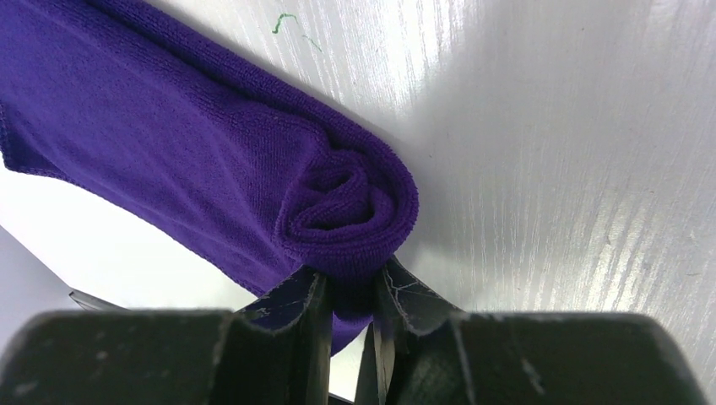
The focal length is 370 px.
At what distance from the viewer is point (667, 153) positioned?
8.9 centimetres

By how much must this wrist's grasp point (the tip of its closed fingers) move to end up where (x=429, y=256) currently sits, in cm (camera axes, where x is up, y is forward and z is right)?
(-0.6, 0.4, 3.2)

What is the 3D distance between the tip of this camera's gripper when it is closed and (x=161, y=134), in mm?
100

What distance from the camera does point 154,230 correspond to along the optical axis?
0.873 feet

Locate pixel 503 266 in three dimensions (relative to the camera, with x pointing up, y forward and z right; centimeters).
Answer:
(-2.4, 13.8, 5.6)

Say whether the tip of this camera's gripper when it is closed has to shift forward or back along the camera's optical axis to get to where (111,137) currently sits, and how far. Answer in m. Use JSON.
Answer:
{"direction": "forward", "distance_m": 0.035}

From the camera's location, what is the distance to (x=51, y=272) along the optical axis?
0.619 metres

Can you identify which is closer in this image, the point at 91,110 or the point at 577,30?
the point at 577,30

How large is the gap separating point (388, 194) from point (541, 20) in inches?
2.51

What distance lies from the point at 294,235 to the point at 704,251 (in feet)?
0.384

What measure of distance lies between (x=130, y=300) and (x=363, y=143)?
44.9 cm

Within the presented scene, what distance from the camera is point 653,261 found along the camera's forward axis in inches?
4.30

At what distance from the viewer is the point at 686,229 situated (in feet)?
0.325

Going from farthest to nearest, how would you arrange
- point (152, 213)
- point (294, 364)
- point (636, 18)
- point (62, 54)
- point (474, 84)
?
point (152, 213) → point (62, 54) → point (474, 84) → point (636, 18) → point (294, 364)

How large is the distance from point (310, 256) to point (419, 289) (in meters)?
0.036

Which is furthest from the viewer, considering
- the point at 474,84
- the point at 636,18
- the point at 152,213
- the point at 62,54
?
the point at 152,213

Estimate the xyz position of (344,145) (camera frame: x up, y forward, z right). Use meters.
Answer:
(0.020, 0.126, -0.004)

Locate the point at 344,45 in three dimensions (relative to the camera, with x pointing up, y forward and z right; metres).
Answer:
(0.047, 0.109, -0.003)

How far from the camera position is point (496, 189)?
117mm

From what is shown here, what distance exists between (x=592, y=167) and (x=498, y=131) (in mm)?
27

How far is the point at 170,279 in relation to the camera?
1.065ft

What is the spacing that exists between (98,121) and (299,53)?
127mm

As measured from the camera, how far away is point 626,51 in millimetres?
80

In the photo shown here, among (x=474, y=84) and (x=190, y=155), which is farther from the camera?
(x=190, y=155)

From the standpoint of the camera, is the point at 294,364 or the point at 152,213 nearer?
the point at 294,364

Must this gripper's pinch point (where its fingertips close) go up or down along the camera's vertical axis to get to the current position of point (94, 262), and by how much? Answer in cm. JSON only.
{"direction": "down", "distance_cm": 4.9}

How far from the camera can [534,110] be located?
9.7 centimetres
